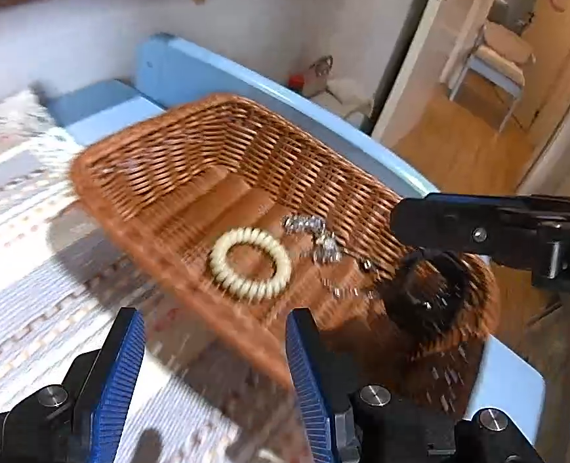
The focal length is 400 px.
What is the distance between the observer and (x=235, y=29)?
57.6 centimetres

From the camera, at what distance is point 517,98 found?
2620 millimetres

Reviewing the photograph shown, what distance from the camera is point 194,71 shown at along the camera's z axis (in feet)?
1.232

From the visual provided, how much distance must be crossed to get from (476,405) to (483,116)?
3214mm

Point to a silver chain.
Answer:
(325, 248)

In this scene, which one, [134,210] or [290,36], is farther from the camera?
[290,36]

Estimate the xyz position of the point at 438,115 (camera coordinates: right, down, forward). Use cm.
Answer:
(108.6, -78.0, 258.9)

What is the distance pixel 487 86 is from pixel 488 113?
0.225 m

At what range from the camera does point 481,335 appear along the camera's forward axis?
248mm

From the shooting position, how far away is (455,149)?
230.7cm

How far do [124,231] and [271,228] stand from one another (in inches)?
5.42

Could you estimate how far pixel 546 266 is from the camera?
0.332ft

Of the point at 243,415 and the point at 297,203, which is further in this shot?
the point at 297,203

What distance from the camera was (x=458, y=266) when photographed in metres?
0.291

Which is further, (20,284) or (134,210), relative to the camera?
(134,210)

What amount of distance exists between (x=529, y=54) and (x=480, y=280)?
3.415 m

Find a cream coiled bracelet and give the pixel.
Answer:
(250, 266)

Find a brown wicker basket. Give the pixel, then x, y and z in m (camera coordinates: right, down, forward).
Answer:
[201,164], at (-0.073, -0.059, 0.348)

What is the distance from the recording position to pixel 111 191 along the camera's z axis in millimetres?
264

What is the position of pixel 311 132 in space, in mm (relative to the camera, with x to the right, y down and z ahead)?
(25, -85, 345)
